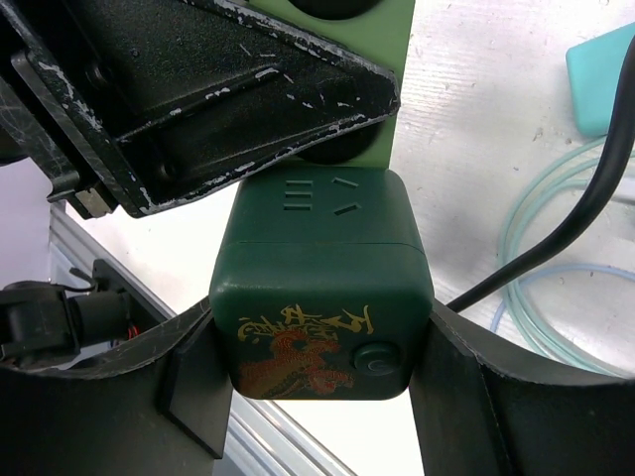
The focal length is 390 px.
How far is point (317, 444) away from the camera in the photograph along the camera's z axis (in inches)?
12.57

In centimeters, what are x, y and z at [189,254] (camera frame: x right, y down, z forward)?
(-14.6, 1.1, 41.8)

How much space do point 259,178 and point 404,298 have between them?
0.205 ft

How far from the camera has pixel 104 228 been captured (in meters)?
0.547

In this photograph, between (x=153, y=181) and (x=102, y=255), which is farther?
(x=102, y=255)

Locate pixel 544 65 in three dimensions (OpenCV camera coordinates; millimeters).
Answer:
(114, -93, 201)

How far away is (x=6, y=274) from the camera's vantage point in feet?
2.094

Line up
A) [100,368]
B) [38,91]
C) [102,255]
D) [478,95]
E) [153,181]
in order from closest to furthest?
[100,368], [38,91], [153,181], [478,95], [102,255]

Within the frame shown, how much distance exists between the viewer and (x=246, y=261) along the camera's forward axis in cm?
9.8

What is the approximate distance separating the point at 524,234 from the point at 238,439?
0.324 meters

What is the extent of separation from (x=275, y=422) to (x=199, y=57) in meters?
0.321

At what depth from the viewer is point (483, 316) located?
230 millimetres

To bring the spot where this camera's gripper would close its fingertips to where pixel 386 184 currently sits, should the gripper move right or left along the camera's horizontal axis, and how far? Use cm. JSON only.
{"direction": "right", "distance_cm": 2.1}

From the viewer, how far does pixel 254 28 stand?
9.8cm

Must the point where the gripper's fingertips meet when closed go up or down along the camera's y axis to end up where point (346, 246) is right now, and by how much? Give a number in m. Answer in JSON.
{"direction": "up", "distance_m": 0.017}

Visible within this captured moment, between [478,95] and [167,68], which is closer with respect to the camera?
[167,68]

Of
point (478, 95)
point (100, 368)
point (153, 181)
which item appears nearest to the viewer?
point (100, 368)

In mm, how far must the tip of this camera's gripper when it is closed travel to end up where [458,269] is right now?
121

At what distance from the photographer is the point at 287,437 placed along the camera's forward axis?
13.33 inches

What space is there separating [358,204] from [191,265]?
33.7cm

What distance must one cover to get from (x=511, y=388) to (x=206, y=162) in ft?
0.327

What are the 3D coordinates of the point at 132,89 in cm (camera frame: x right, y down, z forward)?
(-5.3, -4.2, 10.6)

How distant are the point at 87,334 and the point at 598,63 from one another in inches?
19.93

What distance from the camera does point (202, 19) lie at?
97 millimetres

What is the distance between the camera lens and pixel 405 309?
98mm

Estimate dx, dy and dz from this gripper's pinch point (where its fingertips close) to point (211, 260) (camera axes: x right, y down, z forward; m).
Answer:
(-0.113, -0.002, 0.243)

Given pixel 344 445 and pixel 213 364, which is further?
pixel 344 445
